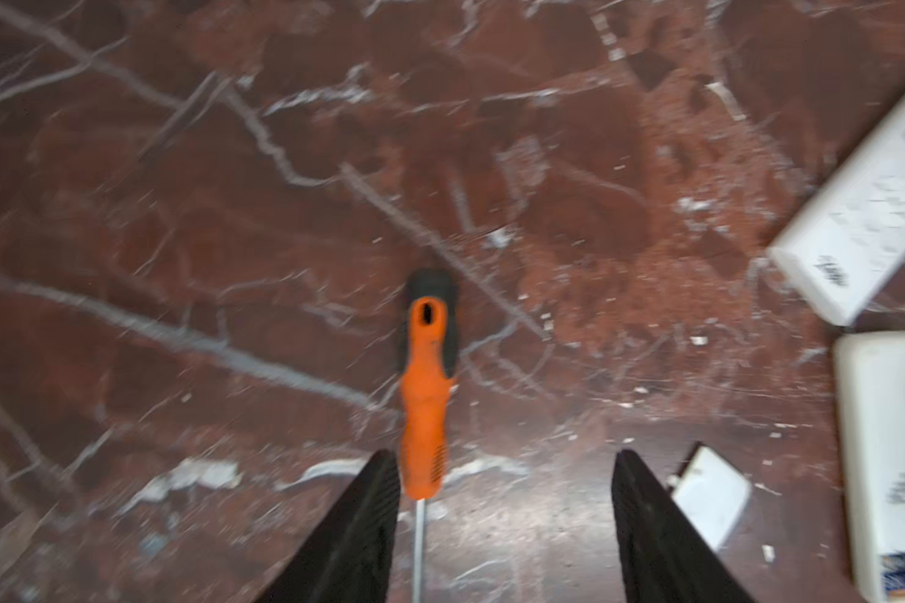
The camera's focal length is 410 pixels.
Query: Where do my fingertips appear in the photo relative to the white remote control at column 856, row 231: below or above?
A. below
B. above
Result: A
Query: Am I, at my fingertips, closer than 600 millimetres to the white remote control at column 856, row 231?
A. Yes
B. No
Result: A
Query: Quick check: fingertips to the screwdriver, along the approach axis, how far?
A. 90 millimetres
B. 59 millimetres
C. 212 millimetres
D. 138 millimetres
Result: A
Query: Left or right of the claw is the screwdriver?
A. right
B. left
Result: B
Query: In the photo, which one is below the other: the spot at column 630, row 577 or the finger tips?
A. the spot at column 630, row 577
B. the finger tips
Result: A
